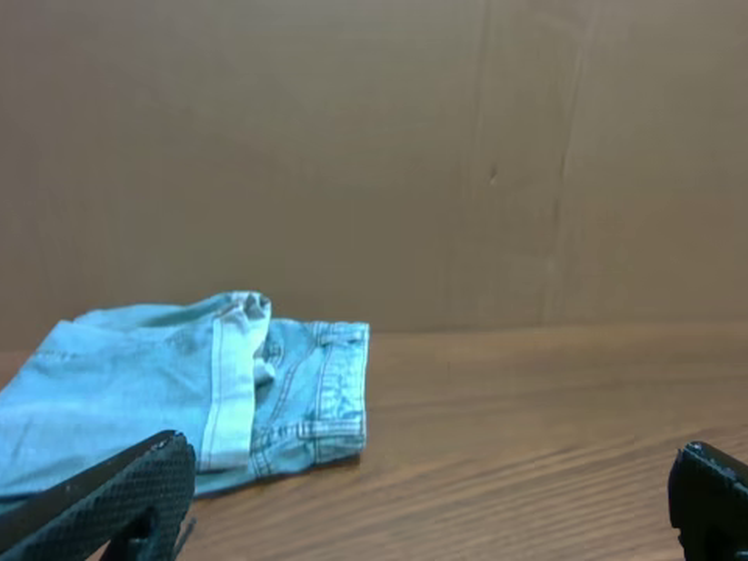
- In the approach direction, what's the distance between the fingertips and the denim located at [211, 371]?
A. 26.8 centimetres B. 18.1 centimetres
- A
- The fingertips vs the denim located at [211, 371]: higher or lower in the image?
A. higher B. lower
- B
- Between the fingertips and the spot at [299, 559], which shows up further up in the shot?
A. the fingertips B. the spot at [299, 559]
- A
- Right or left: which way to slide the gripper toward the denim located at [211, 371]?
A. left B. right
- A
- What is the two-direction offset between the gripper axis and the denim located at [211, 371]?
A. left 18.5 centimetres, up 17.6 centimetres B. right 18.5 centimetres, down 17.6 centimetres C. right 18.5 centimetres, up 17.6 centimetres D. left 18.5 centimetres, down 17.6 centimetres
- D
